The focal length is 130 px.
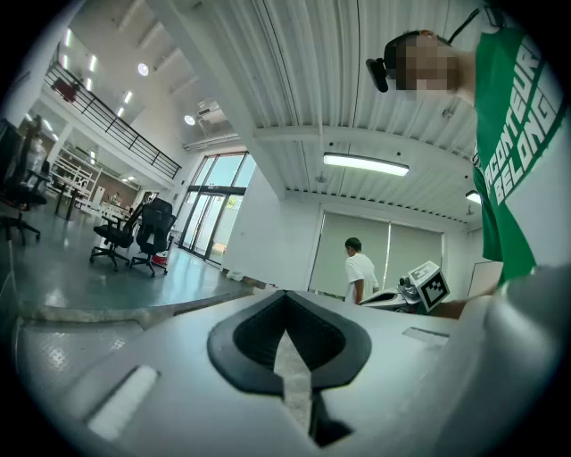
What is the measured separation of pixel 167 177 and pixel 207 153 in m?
2.230

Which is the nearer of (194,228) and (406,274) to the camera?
(406,274)

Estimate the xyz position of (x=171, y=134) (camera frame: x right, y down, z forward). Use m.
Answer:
(-5.358, -4.290, 4.514)

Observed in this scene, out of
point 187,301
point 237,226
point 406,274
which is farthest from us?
point 237,226

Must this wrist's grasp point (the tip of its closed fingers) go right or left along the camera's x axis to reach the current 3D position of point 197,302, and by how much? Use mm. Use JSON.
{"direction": "left", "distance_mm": 1149}

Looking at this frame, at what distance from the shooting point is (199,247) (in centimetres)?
427.1

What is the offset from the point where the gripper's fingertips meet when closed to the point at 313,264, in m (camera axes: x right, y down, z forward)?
(0.664, 0.883, 2.925)

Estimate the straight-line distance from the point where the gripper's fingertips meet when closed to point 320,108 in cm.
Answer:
166.6

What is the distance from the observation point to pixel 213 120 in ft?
13.879

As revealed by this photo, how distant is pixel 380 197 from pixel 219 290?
12.423ft

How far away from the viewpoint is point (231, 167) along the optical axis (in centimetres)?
498.9

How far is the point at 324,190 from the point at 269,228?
1.674 m

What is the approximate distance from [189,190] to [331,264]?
6347 mm

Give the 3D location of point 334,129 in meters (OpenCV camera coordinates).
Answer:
(0.627, -1.209, 1.451)

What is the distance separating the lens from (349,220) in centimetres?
316.9

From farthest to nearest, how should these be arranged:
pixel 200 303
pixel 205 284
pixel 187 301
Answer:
1. pixel 205 284
2. pixel 200 303
3. pixel 187 301

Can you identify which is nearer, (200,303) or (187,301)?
(187,301)

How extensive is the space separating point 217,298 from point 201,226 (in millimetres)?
3548

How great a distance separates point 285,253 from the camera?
3.214 metres

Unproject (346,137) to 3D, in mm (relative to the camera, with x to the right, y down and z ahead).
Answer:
(785, -1116, 1447)

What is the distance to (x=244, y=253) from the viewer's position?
11.308 feet

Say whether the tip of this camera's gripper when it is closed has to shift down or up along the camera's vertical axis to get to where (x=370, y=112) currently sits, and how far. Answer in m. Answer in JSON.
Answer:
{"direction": "up", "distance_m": 1.335}

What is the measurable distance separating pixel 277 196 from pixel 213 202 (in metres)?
2.749

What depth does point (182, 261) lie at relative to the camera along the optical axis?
287.3 cm

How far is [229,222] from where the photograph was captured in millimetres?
4260

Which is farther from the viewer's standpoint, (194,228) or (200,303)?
(194,228)

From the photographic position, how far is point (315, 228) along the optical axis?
321.0cm
